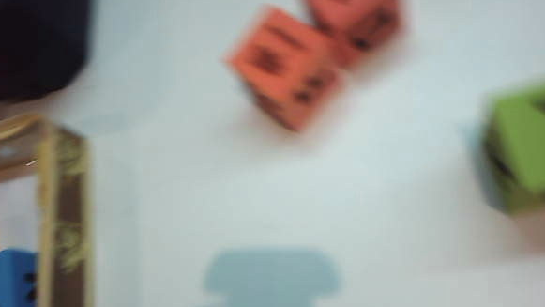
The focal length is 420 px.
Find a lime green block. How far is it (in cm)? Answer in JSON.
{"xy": [517, 131], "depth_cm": 21.3}
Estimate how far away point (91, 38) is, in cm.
40.7
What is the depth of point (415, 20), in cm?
29.9
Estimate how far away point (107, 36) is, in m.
0.40
